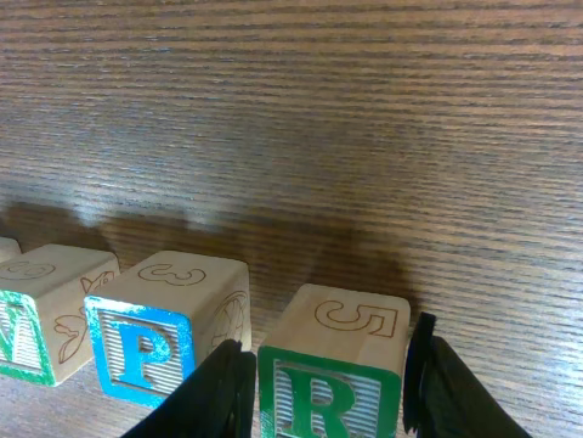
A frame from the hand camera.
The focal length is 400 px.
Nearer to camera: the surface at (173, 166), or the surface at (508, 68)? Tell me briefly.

Closer: the surface at (508, 68)

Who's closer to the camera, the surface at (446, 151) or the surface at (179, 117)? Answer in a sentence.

That would be the surface at (446, 151).

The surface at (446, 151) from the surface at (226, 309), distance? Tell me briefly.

Roughly 68 mm.

